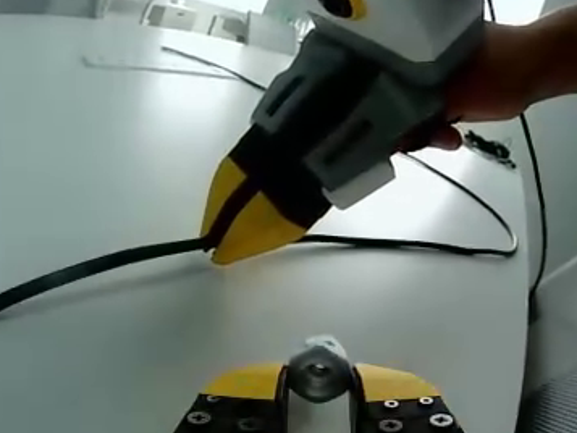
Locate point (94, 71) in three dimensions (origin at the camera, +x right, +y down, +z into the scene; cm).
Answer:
(-25.9, -18.7, 36.8)

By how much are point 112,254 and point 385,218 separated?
0.789 ft

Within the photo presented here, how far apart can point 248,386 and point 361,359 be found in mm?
83

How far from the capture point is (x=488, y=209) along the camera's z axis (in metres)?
0.508

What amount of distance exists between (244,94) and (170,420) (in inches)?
19.16

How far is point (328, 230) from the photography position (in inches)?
9.96

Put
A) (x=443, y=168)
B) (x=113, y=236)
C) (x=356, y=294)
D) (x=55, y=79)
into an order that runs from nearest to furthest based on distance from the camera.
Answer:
(x=113, y=236)
(x=356, y=294)
(x=55, y=79)
(x=443, y=168)

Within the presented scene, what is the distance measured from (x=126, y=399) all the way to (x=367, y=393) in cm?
8.3

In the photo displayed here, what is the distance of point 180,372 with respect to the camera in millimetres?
118

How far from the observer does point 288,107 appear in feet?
0.520

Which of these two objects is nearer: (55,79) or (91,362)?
(91,362)

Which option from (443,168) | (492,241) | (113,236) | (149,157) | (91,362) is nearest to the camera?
(91,362)

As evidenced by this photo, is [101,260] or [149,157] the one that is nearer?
[101,260]

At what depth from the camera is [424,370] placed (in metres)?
0.162

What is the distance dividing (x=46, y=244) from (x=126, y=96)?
0.831ft

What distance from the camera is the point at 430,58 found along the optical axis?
0.107 m

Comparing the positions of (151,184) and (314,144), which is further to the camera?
(151,184)

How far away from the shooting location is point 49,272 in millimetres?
126

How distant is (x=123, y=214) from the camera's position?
181mm

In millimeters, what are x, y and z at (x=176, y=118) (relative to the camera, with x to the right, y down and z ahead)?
(-116, -99, 329)

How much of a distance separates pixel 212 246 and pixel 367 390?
0.106 m

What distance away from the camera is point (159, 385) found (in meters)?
0.110

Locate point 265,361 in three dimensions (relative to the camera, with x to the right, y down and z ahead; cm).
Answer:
(-1.1, 6.2, 13.8)
